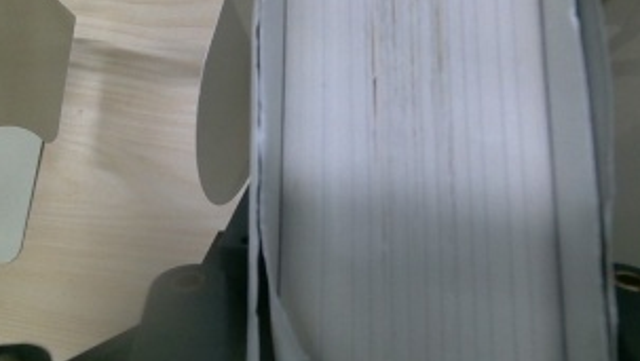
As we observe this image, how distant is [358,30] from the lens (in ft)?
0.236

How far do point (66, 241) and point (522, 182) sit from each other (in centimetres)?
26.5

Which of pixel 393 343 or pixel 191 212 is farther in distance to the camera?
pixel 191 212

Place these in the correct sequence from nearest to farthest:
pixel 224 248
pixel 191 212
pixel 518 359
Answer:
pixel 518 359 < pixel 224 248 < pixel 191 212

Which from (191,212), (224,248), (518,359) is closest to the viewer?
(518,359)

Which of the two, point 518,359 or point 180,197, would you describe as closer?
point 518,359

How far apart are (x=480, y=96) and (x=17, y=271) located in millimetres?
281

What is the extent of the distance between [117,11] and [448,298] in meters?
0.288

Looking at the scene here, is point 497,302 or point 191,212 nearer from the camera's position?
point 497,302

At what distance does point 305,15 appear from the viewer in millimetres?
73

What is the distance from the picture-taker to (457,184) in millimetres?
67

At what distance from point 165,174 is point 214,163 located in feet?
0.492

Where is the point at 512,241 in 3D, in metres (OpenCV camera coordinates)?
(0.028, 0.009, 0.065)

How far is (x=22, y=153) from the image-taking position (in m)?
0.272

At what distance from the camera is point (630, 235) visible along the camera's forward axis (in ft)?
0.330

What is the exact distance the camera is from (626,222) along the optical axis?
10.4cm

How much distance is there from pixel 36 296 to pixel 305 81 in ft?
0.841

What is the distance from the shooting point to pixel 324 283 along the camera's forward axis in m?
0.067

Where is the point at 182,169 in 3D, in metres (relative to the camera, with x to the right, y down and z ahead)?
(-0.079, -0.006, 0.269)

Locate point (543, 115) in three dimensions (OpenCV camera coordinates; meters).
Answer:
(0.033, -0.010, 0.067)

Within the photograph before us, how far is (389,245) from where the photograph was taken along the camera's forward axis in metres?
0.067

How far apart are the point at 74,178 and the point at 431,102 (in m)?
0.256

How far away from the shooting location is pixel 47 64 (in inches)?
9.54
